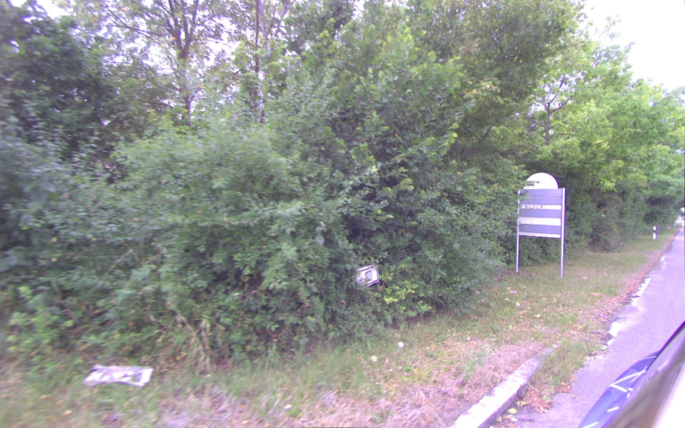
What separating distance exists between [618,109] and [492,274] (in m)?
5.98

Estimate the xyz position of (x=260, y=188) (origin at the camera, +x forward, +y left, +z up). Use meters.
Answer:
(3.28, 0.71, 0.19)

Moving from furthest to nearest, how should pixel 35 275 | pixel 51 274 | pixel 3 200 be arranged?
pixel 3 200 > pixel 51 274 > pixel 35 275

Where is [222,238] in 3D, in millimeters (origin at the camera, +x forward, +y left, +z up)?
(3069, 997, -242)

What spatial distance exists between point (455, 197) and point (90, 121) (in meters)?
5.75

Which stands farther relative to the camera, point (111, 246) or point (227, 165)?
point (111, 246)

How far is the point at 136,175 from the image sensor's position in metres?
3.08

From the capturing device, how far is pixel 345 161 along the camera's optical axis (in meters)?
4.08

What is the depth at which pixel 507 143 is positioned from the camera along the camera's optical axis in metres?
6.65

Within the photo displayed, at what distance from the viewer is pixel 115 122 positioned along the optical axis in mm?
5439

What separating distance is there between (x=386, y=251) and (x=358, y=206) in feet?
2.48

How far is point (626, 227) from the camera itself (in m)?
18.4

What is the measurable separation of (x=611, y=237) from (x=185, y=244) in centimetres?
1862

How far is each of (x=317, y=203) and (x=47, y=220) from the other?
218cm

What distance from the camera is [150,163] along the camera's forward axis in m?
2.94

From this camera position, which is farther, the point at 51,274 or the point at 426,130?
the point at 426,130

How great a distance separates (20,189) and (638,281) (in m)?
11.0

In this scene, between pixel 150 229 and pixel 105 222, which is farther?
pixel 105 222

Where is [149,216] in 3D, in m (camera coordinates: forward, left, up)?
(3.40, 1.81, -0.06)

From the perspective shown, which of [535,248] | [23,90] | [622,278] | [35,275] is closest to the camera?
[35,275]

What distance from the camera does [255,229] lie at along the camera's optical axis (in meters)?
3.08

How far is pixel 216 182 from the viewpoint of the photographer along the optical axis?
2.74 metres

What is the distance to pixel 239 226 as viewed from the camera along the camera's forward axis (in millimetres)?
3061
